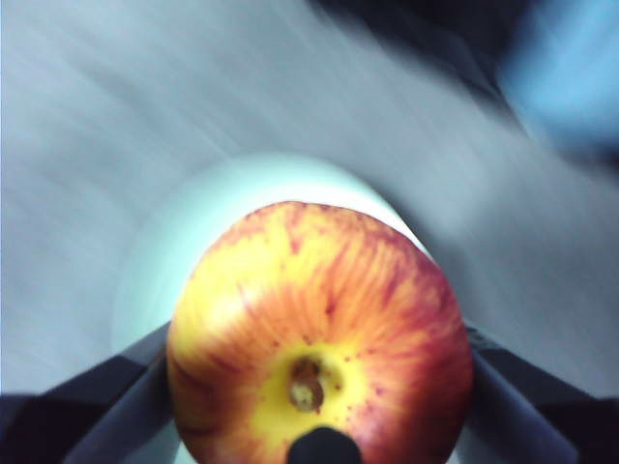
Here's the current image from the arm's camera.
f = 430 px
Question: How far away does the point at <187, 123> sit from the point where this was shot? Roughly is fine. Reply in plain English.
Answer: The camera is 324 mm from the point at <187, 123>.

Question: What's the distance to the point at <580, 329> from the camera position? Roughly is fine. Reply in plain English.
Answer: The point at <580, 329> sits about 232 mm away.

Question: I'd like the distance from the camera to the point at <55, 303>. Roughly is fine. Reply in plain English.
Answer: 316 mm or so.

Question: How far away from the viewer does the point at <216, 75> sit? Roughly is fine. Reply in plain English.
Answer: 326 mm from the camera.

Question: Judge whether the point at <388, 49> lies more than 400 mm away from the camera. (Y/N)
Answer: N.

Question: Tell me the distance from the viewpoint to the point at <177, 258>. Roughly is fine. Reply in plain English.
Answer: Around 293 mm.

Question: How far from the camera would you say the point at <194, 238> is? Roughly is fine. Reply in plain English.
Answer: 297 mm, roughly.

